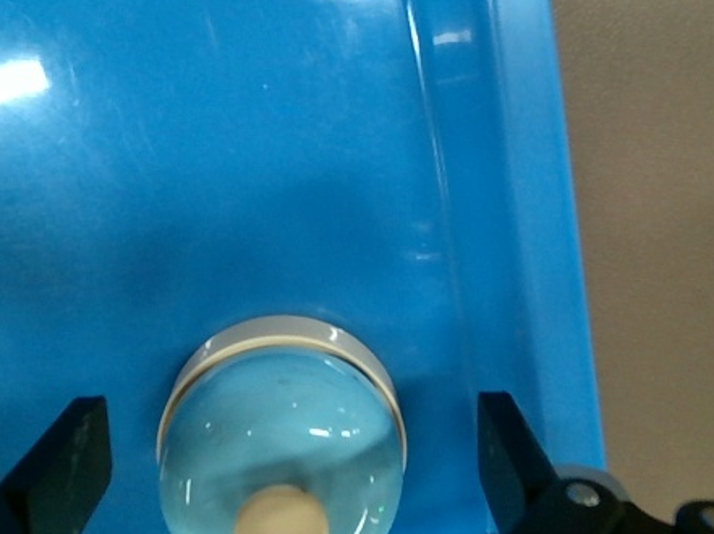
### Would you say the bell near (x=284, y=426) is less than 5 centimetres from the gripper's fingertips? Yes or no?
yes

